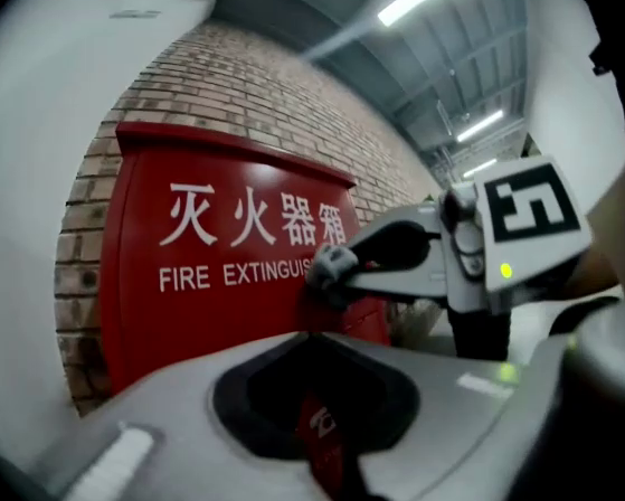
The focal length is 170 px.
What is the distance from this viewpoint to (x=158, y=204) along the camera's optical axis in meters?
0.11

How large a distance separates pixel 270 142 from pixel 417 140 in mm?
3369

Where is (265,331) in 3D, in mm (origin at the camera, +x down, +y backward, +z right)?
(75, -143, -43)

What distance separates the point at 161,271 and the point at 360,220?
663 mm

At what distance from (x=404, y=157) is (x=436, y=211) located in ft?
7.22

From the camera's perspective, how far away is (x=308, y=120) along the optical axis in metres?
0.68

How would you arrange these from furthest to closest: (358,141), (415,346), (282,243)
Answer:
(358,141) > (415,346) > (282,243)

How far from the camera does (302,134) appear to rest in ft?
2.01

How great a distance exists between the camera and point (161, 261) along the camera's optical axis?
10.5 cm

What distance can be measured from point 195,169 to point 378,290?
20.9cm

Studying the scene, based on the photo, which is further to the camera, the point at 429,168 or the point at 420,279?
the point at 429,168

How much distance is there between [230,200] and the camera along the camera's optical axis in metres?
0.16

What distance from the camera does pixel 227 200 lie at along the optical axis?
0.15 meters

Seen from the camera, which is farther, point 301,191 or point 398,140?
point 398,140

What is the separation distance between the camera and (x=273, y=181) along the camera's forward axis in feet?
0.65

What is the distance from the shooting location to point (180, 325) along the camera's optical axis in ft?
0.33

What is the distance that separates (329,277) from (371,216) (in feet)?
2.21

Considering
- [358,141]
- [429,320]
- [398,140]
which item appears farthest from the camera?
[398,140]

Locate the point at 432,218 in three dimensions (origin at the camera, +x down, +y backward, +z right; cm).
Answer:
(-2.8, -13.3, 10.6)

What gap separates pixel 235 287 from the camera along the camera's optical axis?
0.452ft

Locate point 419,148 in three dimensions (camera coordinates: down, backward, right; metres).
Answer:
(-1.999, -2.737, 2.138)

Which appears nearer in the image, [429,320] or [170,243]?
[170,243]

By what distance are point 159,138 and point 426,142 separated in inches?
154.08
